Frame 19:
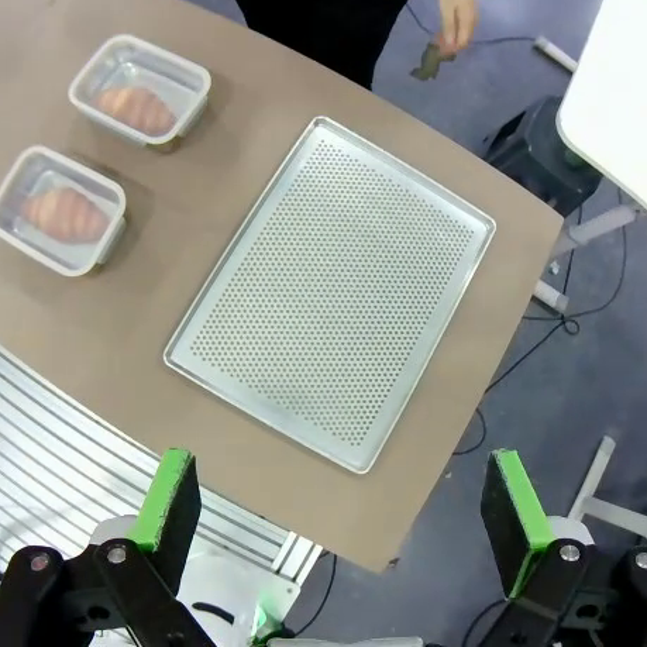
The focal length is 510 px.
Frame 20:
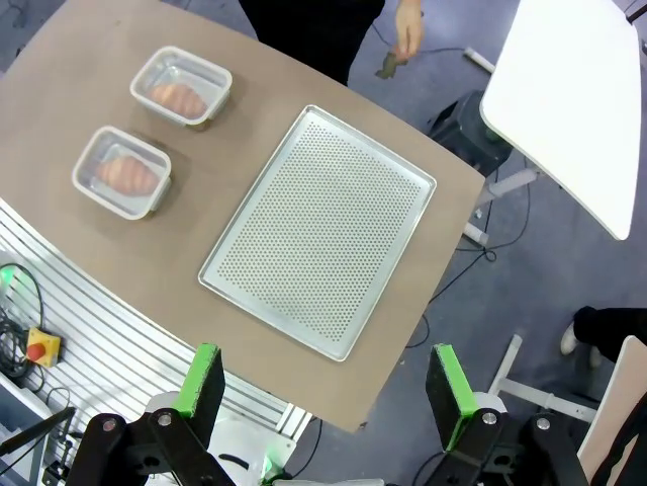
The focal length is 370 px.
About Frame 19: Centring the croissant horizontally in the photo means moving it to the right.
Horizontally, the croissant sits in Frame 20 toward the left.
